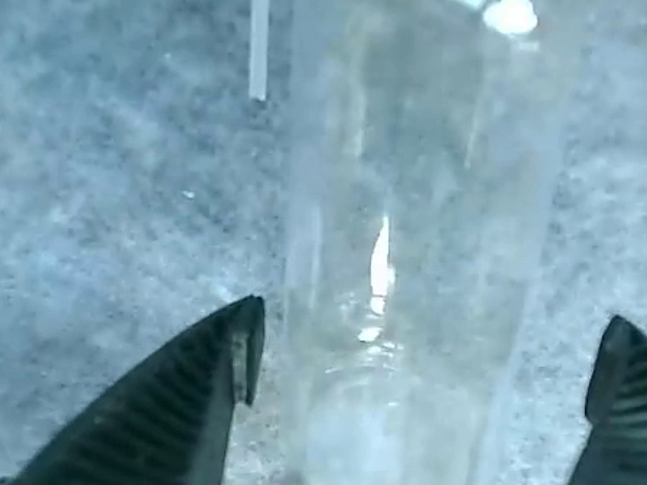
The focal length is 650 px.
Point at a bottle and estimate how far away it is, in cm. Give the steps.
Location: (432, 67)
Endpoints: (290, 180), (551, 187)
Span in pixels = √((551 − 290)² + (187 − 180)²) = 261 px
Physical span ≈ 5.3 cm
Depth = focal length × physical span ÷ span in pixels = 650 × 5.3 ÷ 261 = 13.2 cm
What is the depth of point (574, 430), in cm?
15.5
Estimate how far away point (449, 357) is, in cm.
14.7
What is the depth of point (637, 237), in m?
0.137
